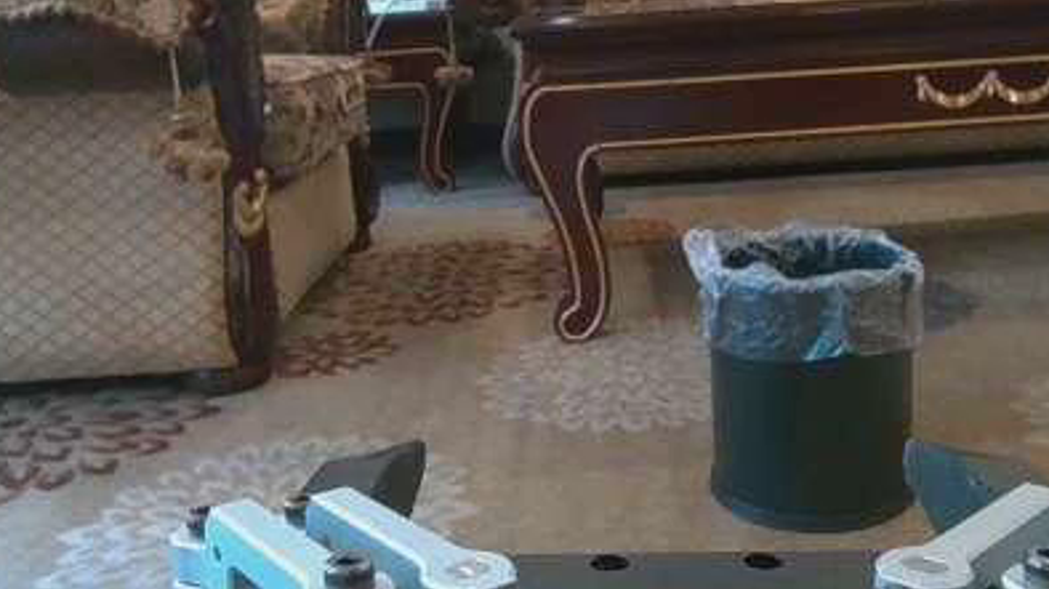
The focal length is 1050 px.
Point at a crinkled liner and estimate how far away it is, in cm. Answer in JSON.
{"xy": [797, 294], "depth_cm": 101.3}
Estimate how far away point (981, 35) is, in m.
1.601
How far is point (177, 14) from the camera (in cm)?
127.2
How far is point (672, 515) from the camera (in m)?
1.125
